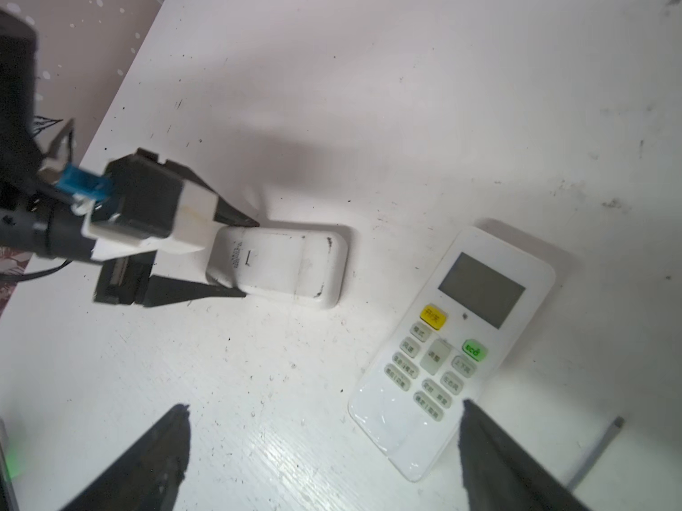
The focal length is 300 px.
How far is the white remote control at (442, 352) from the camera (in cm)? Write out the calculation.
True span ≈ 12.8 cm
Edge pixels: (379, 447), (514, 247)
Span in the image = sqrt((514 - 379)^2 + (447 - 247)^2) = 241 px
Distance from the camera = focal length * true span / span in the image = 300 * 12.8 / 241 = 15.9 cm
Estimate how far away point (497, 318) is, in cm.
16.0
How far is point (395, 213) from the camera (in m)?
0.22
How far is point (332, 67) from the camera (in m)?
0.30
